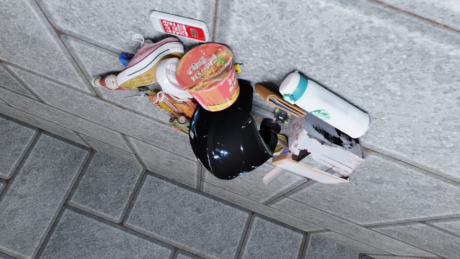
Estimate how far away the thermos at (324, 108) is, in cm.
76.4
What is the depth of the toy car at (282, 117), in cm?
92.0
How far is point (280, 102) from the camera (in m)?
0.79
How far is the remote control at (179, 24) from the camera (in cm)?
73.2
